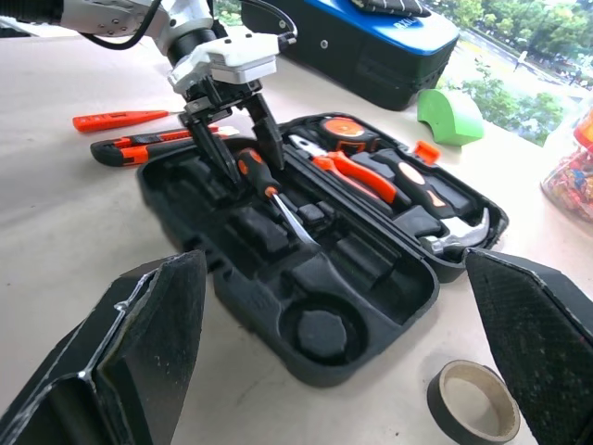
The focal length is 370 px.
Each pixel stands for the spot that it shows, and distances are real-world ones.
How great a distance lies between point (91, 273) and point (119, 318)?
225 millimetres

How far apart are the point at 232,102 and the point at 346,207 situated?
0.134m

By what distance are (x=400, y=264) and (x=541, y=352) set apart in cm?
23.0

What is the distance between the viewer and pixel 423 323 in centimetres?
27.9

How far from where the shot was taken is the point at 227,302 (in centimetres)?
24.5

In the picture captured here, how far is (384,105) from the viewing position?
0.561 m

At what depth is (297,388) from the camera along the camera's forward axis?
0.225 meters

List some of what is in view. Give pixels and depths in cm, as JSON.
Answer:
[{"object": "black tool case", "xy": [306, 307], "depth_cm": 24.9}, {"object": "screwdriver", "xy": [270, 197], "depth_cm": 31.5}]

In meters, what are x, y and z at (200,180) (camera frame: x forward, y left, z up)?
(0.326, 0.081, 0.039)

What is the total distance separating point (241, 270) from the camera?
268 mm

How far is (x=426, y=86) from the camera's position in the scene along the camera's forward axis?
0.570 metres

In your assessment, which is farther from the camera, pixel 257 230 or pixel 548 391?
pixel 257 230

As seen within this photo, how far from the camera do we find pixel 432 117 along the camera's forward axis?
1.730ft

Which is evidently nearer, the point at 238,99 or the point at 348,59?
the point at 238,99

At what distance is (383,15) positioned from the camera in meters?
0.548

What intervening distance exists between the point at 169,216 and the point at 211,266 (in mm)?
60

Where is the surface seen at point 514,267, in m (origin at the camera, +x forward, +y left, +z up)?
(0.077, -0.048, -0.009)

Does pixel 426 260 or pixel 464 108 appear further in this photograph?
pixel 464 108
